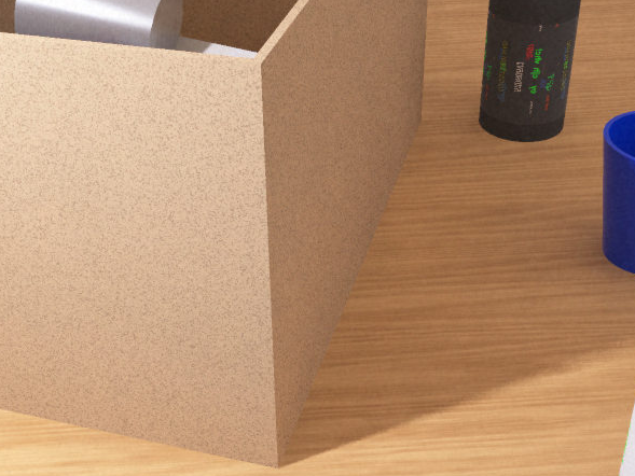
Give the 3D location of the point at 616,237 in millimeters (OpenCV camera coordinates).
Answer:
(183, 0, 642)

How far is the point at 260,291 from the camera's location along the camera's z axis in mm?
454

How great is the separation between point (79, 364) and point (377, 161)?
0.796 feet

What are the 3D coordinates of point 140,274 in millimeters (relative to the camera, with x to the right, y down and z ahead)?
(-81, 17, 468)

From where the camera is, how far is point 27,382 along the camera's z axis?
0.532m

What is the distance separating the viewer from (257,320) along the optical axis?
464 mm

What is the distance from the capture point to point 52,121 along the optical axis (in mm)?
433

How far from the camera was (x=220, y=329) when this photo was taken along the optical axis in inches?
18.63

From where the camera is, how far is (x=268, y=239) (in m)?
0.438

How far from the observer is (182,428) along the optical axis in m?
0.518

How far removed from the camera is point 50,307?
49.6cm

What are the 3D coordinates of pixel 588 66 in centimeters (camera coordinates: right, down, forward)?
(23.2, -14.8, 89.5)

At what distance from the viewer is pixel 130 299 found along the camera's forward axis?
1.570 ft

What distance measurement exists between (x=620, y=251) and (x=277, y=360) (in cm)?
26.6
